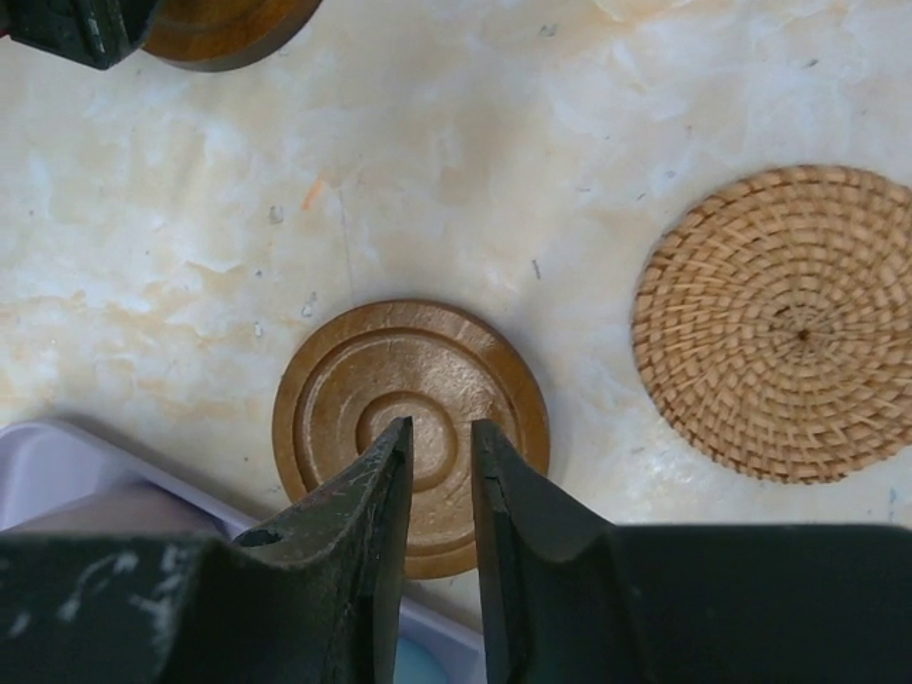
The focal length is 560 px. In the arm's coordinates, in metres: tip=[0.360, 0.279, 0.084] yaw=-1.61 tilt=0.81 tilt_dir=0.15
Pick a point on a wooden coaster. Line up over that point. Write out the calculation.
Wooden coaster: pixel (425, 362)
Going straight down, the gripper lands at: (474, 388)
Offset right in the picture: about -0.019 m
Offset up in the picture: about 0.009 m
Picture right, in the arm's axes = (cos(yaw), sin(yaw)) = (cos(-1.61), sin(-1.61)) = (-0.039, -0.999)
Picture up, in the arm's axes = (-sin(yaw), cos(yaw)) = (0.999, -0.039)
Move = offset right * picture right + offset up * picture up = -0.019 * (-0.039, -0.999) + 0.009 * (0.999, -0.039) = (0.010, 0.019) m
Goal = tip + move = (0.360, 0.279) + (0.010, 0.019) = (0.370, 0.298) m
Length of the move = sqrt(0.010^2 + 0.019^2) = 0.021 m
Lined up to begin with (within 0.02 m)? 0.021 >= 0.02, so no
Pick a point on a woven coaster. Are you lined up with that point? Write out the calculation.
Woven coaster: pixel (774, 309)
Going straight down, the gripper lands at: (474, 388)
Offset right in the picture: about 0.102 m
Offset up in the picture: about 0.030 m
Picture right, in the arm's axes = (cos(yaw), sin(yaw)) = (cos(-1.61), sin(-1.61)) = (-0.039, -0.999)
Picture up, in the arm's axes = (-sin(yaw), cos(yaw)) = (0.999, -0.039)
Move = offset right * picture right + offset up * picture up = 0.102 * (-0.039, -0.999) + 0.030 * (0.999, -0.039) = (0.026, -0.103) m
Goal = tip + move = (0.360, 0.279) + (0.026, -0.103) = (0.386, 0.176) m
Length of the move = sqrt(0.026^2 + (-0.103)^2) = 0.106 m
Lined up (within 0.02 m)? 0.106 >= 0.02, so no
